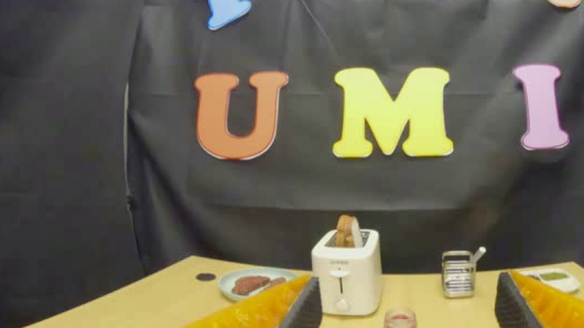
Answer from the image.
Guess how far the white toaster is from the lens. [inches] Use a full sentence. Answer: The photo places the white toaster at a depth of 24.8 inches.
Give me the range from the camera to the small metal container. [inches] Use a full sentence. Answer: The camera sees the small metal container at a depth of 26.8 inches.
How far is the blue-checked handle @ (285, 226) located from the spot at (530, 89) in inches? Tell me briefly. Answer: This photo doesn't show any blue-checked handle.
